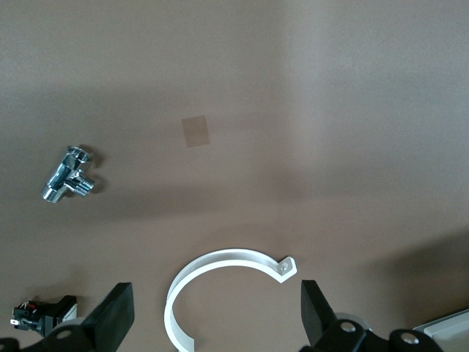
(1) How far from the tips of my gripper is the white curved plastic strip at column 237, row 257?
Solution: Something like 16.6 cm.
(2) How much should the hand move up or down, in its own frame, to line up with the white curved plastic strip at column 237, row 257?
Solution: It's 4.2 cm down in the gripper's frame.
